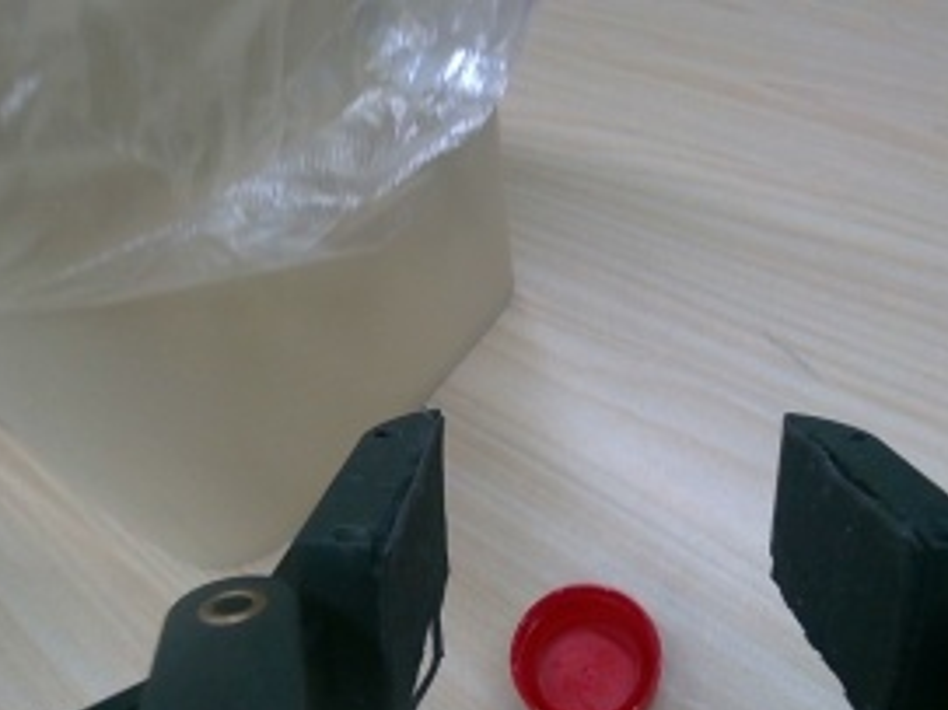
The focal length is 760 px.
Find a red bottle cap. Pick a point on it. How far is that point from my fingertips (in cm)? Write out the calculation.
Where the fingertips would meet: pixel (604, 463), depth ≈ 11.2 cm
Red bottle cap: pixel (585, 666), depth ≈ 17.1 cm
Forward = object depth - fingertip depth = 17.1 - 11.2 = 5.9 cm
Right of the fingertips ≈ 0.1 cm
Down from the fingertips ≈ 4.9 cm
Total distance = sqrt(forward^2 + right^2 + down^2) = sqrt(5.9^2 + 0.1^2 + 4.9^2) = 7.7 cm
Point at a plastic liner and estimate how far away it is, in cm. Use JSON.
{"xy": [152, 120], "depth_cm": 11.8}
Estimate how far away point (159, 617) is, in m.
0.19
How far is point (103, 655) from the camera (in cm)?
18.7
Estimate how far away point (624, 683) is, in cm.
16.8
